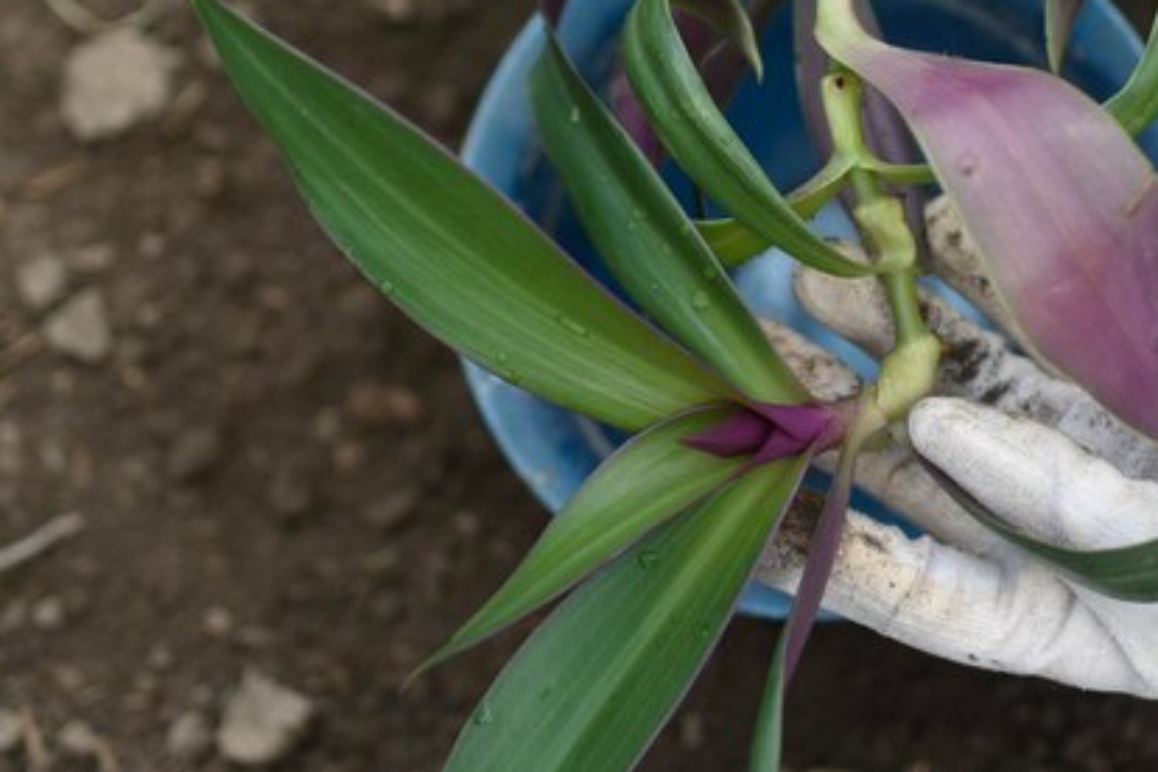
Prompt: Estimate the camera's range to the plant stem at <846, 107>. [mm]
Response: About 617 mm.

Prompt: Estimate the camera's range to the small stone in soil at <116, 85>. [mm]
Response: About 803 mm.

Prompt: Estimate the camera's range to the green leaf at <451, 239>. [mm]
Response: About 575 mm.

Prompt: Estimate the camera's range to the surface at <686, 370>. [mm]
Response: About 591 mm.

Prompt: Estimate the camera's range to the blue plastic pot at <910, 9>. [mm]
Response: About 776 mm.

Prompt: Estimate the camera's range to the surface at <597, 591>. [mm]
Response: About 579 mm.

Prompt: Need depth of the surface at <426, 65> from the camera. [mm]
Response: About 821 mm.

